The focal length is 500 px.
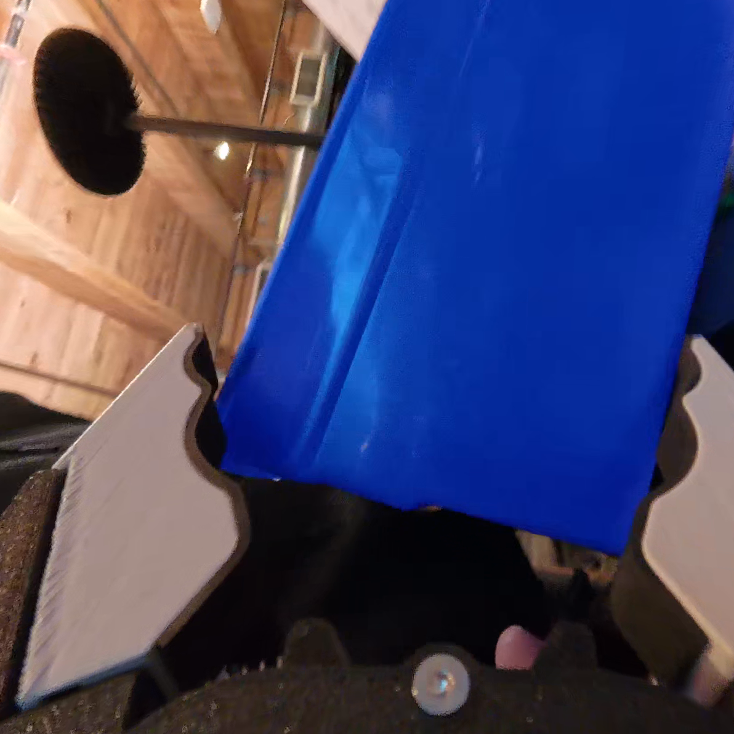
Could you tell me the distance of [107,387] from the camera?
438.3 cm

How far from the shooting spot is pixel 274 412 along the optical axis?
0.128 m

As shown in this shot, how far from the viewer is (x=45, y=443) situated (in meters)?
0.303

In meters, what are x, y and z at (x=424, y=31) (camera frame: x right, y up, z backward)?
(0.017, 0.092, -0.135)

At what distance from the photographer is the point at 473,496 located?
0.117m

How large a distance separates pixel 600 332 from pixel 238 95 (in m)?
5.858

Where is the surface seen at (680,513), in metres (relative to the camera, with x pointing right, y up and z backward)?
(0.048, -0.022, -0.068)

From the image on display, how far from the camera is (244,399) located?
13.0 centimetres

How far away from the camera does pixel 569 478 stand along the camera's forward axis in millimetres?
113

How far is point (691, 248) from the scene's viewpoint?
115 millimetres

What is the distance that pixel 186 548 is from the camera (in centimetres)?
7.4

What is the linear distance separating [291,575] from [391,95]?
24.7 cm

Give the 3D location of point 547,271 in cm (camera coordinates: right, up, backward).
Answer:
(4.7, 2.4, -12.0)

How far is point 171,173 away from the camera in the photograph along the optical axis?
15.095ft

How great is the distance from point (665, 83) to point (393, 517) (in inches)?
10.06

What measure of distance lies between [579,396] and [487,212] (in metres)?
0.053
